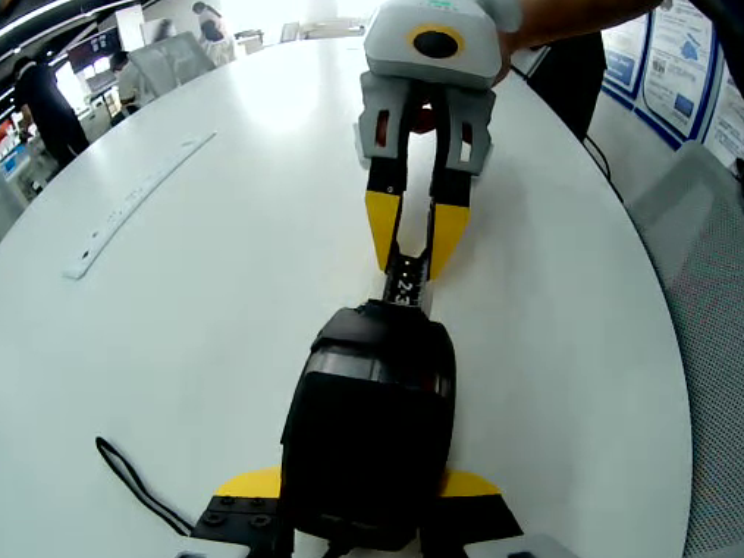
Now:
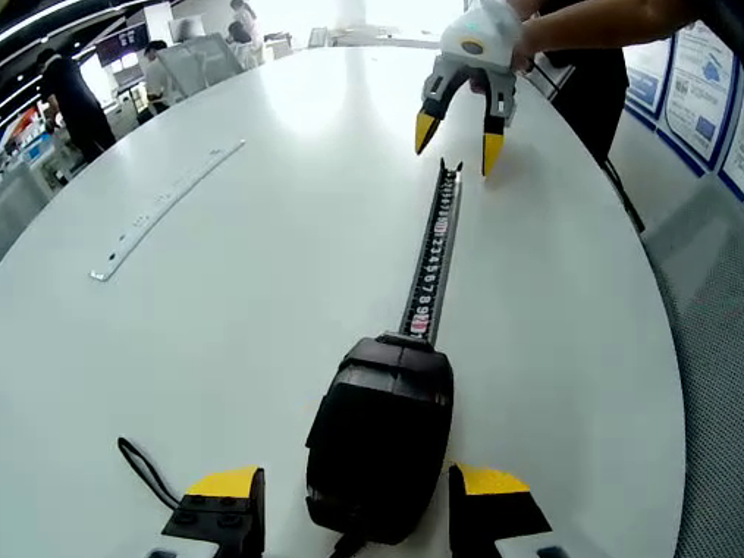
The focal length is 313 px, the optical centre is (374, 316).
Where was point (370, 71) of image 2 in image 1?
[343, 61]
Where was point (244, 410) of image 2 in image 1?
[222, 401]
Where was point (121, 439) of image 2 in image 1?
[98, 439]
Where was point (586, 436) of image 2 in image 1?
[585, 409]
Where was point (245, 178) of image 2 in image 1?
[218, 168]
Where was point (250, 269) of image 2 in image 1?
[224, 256]
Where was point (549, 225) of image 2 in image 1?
[530, 200]
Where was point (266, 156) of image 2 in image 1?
[239, 145]
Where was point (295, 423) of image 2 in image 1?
[277, 412]
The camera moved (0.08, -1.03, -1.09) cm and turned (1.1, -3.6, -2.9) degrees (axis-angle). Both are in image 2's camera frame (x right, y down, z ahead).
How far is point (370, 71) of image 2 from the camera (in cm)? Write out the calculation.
Match in image 1: (343, 61)
Lens distortion: too large to triangulate
Depth by eye ≈ 69.0 cm
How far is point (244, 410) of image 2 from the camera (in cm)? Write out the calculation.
Match in image 1: (222, 401)
Lens distortion: too large to triangulate
Depth by eye ≈ 17.8 cm
